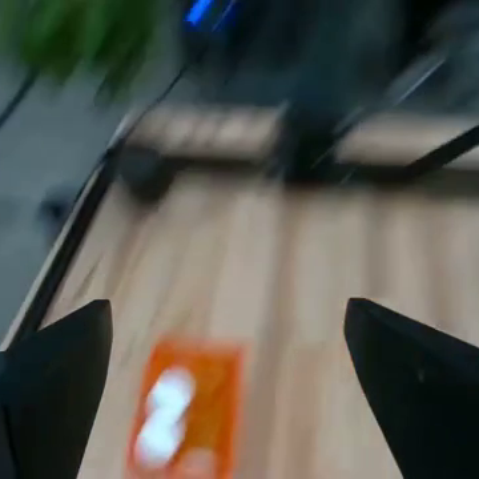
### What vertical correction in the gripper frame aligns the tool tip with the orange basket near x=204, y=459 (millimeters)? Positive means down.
336

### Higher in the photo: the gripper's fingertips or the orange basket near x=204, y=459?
the gripper's fingertips

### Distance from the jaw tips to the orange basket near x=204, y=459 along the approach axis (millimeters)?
272

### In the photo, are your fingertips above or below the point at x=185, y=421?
above

